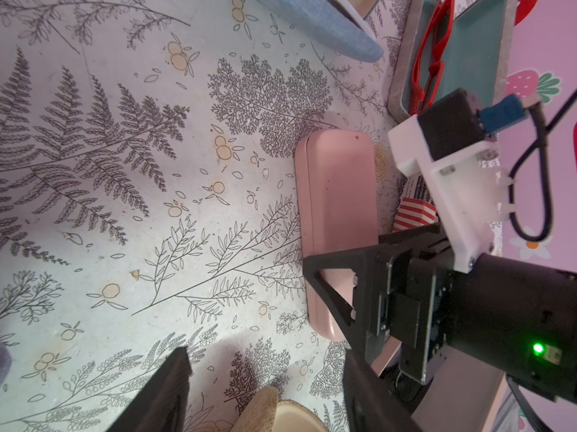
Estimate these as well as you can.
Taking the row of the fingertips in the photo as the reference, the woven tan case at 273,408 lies below it.
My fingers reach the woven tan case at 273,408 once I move 0.000 metres left, 0.087 metres down and 0.030 metres forward.
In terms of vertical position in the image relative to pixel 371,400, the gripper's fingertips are further up.
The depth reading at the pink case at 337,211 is 0.207 metres.
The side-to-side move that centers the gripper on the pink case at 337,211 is 0.050 metres right.
